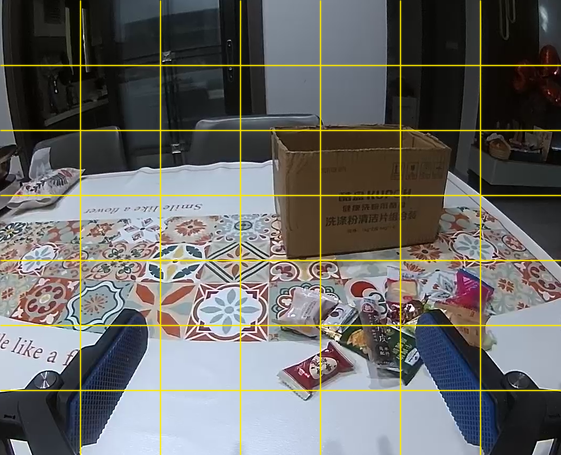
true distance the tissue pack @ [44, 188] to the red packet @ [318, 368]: 73.9 centimeters
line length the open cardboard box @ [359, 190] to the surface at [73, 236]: 51.1 centimeters
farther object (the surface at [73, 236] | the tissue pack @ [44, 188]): the tissue pack @ [44, 188]
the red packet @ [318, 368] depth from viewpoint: 26.9 centimeters
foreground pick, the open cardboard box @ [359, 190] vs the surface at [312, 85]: the open cardboard box @ [359, 190]
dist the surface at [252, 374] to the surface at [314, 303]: 9.9 centimeters
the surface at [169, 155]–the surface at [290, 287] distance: 155.1 centimeters
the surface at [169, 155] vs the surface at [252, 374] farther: the surface at [169, 155]
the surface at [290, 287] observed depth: 39.7 centimeters
